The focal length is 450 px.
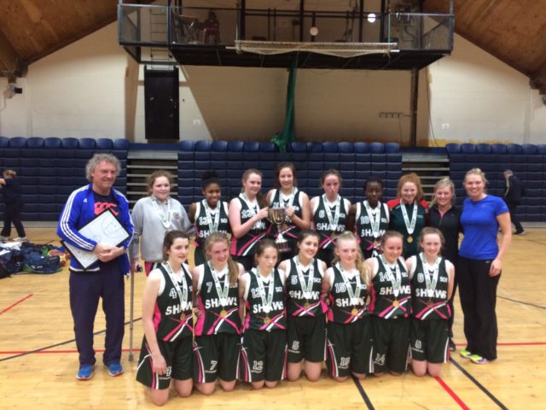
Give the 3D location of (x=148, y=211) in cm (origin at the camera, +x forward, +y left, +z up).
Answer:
(364, 100, -5)

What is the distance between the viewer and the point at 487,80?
12.8 meters

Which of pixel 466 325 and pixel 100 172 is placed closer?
pixel 100 172

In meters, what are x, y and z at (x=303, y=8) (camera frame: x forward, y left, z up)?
(11.09, -0.74, 4.79)

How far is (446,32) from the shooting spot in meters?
9.67

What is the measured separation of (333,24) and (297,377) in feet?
32.5

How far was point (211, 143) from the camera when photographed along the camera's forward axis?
11.5 m

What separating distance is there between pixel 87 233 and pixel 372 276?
6.85ft

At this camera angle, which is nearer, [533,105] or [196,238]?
[196,238]

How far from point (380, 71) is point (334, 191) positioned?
9694mm

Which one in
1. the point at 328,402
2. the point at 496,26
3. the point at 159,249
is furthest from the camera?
the point at 496,26

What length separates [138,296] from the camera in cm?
565

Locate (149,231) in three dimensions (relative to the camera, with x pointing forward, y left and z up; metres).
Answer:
(3.62, 0.99, -0.21)

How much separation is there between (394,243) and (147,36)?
8305mm

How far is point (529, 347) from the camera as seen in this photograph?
4035mm

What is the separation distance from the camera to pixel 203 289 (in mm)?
3145

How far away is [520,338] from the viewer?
4234 millimetres

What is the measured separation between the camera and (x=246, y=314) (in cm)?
322

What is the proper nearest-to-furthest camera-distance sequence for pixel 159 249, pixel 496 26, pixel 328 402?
pixel 328 402 → pixel 159 249 → pixel 496 26

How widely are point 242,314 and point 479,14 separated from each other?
457 inches

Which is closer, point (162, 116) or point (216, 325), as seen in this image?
point (216, 325)

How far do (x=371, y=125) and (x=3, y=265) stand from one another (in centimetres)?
962

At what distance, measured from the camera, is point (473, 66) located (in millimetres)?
12703
